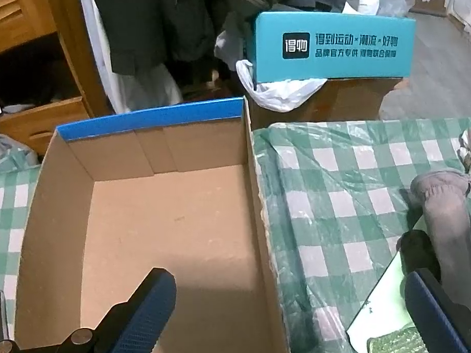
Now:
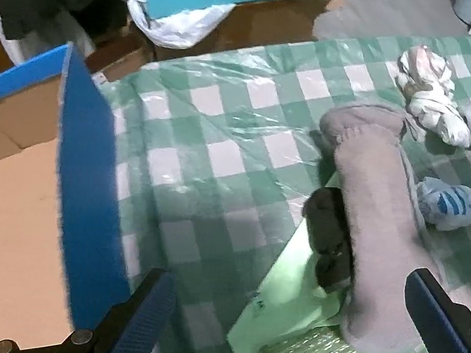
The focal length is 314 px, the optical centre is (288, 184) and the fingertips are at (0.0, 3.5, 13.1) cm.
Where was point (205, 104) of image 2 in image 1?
[324, 161]
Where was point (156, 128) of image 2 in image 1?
[290, 175]
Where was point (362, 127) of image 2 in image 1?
[443, 187]
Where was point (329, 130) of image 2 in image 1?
[419, 188]
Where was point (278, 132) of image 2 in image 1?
[377, 188]
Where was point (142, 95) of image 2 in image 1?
[276, 148]
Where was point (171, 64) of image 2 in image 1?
[296, 126]
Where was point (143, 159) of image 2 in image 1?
[281, 198]
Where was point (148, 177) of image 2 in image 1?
[286, 212]
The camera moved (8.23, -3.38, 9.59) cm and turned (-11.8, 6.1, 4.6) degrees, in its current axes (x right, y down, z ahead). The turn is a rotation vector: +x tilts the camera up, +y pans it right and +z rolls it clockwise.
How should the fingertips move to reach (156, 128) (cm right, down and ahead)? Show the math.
Same point in image 1: (290, 175)
Lens distortion: too large to triangulate
Depth by eye: about 27.4 cm
Right of the camera: about -12.5 cm
Down from the camera: about -5.2 cm
From the fingertips = (right, down, depth) - fingertips = (-12.5, -5.2, 27.4) - (0.0, 3.5, 13.1) = (-12.5, -8.7, 14.3) cm
If I closed now, would that point be between the fingertips? no
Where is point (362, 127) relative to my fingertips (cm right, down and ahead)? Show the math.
Same point in image 1: (443, 187)
Lens distortion: too large to triangulate
Depth by eye: about 25.1 cm
Right of the camera: about 6.1 cm
Down from the camera: about -4.6 cm
From the fingertips = (right, down, depth) - fingertips = (6.1, -4.6, 25.1) - (0.0, 3.5, 13.1) = (6.1, -8.1, 12.0) cm
If I closed now, would that point be between the fingertips? no
